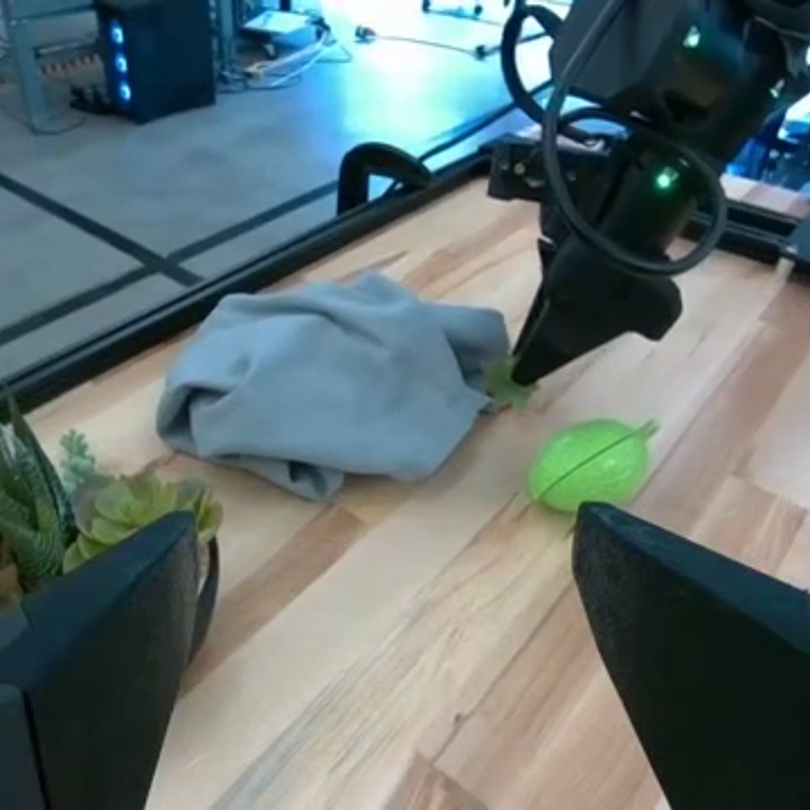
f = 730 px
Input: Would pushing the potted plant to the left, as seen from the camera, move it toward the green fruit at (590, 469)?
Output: no
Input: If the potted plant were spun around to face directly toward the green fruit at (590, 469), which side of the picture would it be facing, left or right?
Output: right
